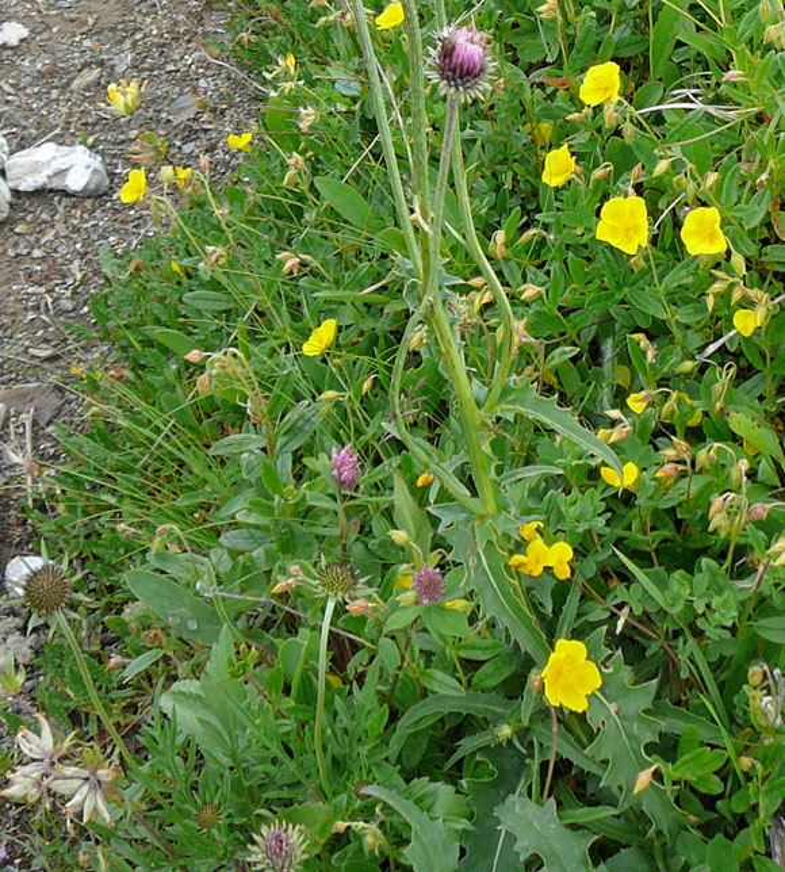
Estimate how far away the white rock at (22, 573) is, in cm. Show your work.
Endpoints: (38, 556), (10, 596)
Real span ≈ 3.0 cm
Apparent span = √((38 - 10)² + (596 - 556)²) = 49 px
Focal length ≈ 1630 px
Distance = focal length × real span / apparent span = 1630 × 3.0 / 49 = 99.8 cm
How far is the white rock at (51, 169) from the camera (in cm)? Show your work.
Endpoints: (5, 165), (106, 172)
Real span ≈ 7.6 cm
Apparent span = √((106 - 5)² + (172 - 165)²) = 101 px
Distance = focal length × real span / apparent span = 1630 × 7.6 / 101 = 122.7 cm
